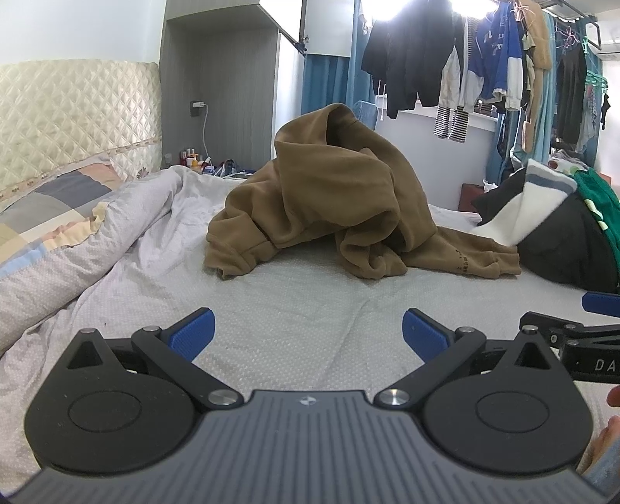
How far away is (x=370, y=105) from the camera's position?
163.4cm

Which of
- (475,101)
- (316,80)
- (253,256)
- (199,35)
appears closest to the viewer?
(253,256)

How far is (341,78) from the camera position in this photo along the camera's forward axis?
2080 millimetres

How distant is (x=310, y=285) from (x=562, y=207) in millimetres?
622

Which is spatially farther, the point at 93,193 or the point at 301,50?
the point at 301,50

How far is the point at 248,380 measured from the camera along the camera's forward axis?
1.008 ft

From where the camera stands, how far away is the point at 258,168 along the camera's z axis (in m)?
1.61

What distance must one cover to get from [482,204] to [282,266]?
0.64 meters

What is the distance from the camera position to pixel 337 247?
23.19 inches

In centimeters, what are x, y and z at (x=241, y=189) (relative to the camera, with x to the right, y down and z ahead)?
(-16.3, -11.4, 62.1)

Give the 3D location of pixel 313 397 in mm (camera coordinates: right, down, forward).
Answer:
(0, 36, 60)

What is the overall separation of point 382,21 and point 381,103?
2.216ft

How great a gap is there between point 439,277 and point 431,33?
130.6cm

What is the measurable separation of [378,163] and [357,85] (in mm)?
1914

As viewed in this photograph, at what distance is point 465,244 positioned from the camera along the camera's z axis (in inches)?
24.75

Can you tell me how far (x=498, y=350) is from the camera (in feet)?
0.25

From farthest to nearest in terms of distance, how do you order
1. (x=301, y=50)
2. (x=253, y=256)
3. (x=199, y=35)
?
(x=301, y=50)
(x=199, y=35)
(x=253, y=256)

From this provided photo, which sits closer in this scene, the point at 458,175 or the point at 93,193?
the point at 93,193

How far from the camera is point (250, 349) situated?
1.174ft

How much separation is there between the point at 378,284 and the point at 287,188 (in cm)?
25.0

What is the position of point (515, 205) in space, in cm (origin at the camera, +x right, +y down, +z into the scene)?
(49.8, -9.0, 59.8)

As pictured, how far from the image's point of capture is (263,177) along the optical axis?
25.76 inches
